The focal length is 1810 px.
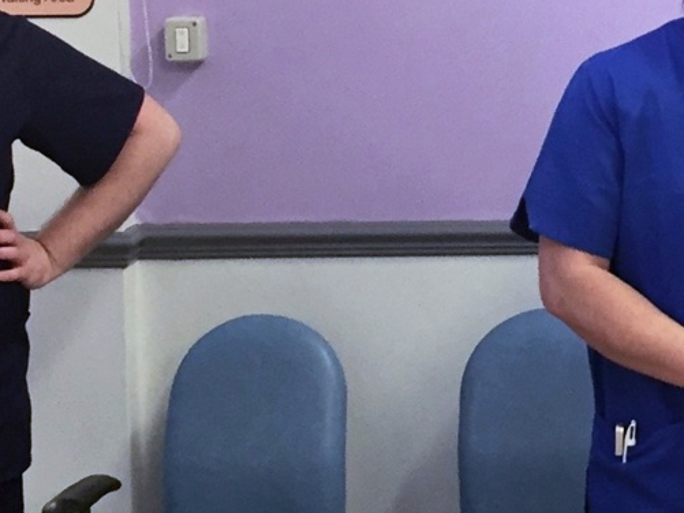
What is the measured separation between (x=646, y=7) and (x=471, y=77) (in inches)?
12.3

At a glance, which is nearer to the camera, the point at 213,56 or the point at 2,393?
the point at 2,393

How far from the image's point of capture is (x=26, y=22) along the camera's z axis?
2.34m

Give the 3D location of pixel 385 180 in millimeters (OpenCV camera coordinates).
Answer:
(74, -127, 3052)

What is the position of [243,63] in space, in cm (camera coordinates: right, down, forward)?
(-16, -32, 305)

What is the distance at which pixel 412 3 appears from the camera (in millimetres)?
3004

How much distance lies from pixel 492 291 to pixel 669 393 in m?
0.97

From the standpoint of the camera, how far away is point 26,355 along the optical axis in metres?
2.35

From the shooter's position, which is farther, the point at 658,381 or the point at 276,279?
the point at 276,279

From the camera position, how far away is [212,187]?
3.09 metres

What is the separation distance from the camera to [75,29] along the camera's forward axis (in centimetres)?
300

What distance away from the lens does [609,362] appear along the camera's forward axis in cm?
216

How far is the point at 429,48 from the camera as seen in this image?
3.01 meters

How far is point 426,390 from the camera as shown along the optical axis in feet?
10.1

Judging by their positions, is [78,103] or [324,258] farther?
[324,258]

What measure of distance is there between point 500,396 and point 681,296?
82 centimetres

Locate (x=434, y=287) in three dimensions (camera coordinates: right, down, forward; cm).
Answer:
(16, 5, 305)

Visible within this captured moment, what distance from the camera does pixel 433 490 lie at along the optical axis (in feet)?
10.2

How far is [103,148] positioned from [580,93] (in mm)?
646

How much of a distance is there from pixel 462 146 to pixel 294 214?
307 mm

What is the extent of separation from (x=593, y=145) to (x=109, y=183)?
2.22ft
